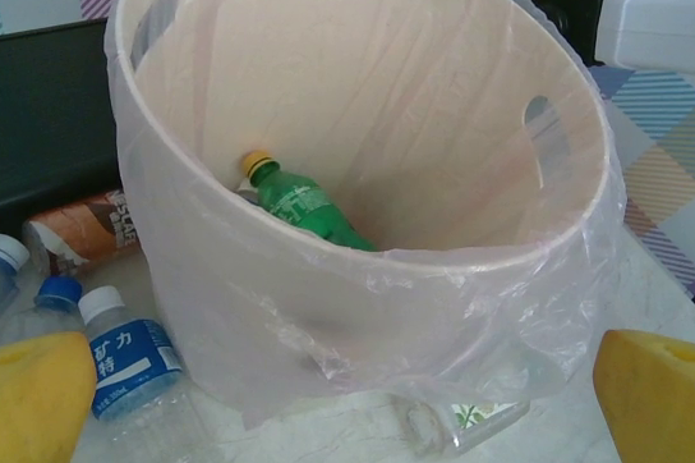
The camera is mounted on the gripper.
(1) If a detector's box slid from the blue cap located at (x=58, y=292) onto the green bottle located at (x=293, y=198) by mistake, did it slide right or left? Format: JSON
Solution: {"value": "right"}
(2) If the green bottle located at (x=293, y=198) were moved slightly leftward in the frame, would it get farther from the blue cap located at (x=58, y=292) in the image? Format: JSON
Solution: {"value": "no"}
